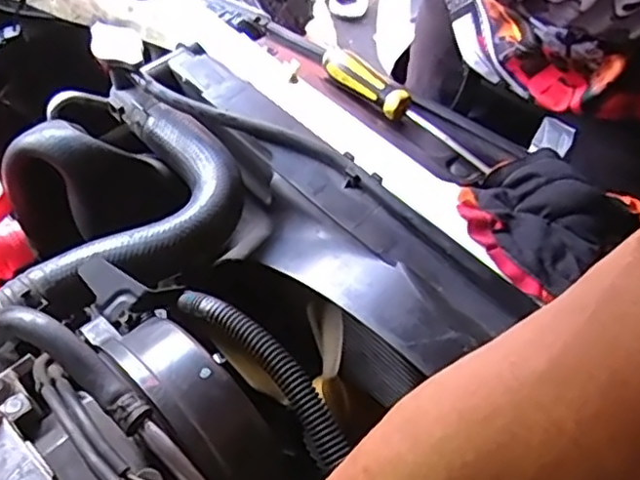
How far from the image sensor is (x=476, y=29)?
631 millimetres

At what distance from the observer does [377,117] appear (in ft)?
2.138

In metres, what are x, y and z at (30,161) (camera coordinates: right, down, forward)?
(-0.258, -0.070, 0.562)

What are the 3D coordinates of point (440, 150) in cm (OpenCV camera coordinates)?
(11.4, -8.5, 62.2)

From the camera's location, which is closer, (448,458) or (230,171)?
(448,458)

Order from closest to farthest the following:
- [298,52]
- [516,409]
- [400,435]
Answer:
[516,409] → [400,435] → [298,52]

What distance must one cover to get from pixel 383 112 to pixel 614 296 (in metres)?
0.488

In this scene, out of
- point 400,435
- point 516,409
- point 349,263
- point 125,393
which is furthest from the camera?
point 349,263

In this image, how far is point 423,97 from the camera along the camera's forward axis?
2.585 ft

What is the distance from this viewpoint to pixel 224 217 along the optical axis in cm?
50.7

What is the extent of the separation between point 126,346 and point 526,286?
29.6 cm

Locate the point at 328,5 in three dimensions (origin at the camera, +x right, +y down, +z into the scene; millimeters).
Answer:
(30, -895, 2471)

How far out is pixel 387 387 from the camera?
0.661m

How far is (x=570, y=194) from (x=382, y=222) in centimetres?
17.8

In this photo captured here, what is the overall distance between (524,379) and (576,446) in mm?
23

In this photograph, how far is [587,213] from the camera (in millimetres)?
554

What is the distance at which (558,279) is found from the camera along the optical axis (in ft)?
1.641

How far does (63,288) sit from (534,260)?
0.356 m

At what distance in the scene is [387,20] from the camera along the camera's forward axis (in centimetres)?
160.7

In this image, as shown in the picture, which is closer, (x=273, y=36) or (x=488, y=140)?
(x=488, y=140)

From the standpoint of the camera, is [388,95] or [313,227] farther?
[388,95]

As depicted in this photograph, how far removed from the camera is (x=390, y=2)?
1.578m

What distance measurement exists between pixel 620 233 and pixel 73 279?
442mm
